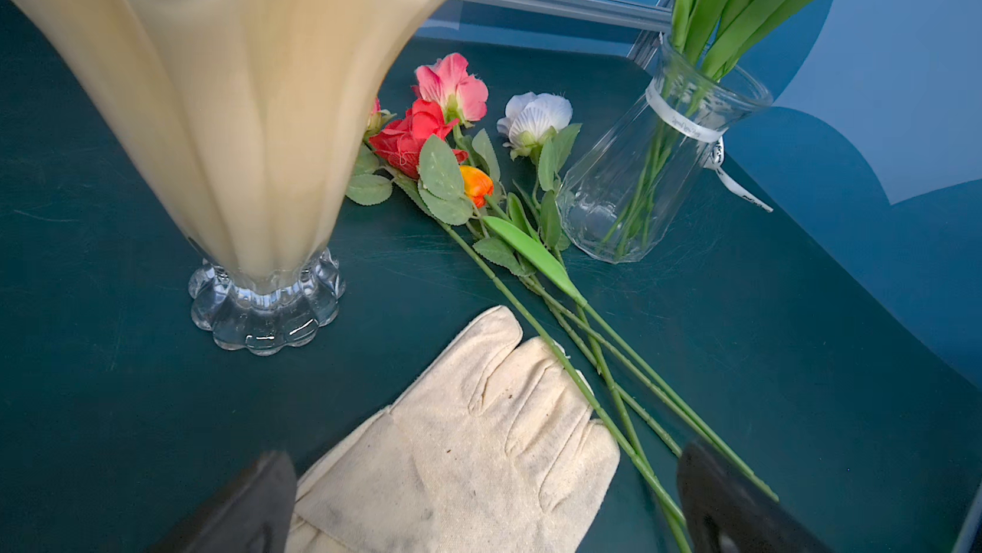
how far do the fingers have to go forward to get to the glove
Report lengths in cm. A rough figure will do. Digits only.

11

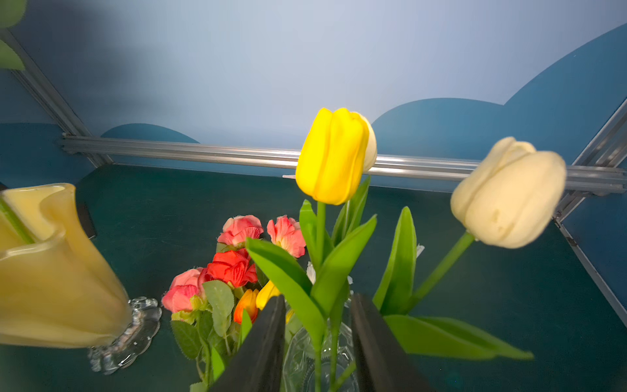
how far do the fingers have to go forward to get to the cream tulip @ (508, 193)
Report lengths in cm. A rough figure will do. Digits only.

2

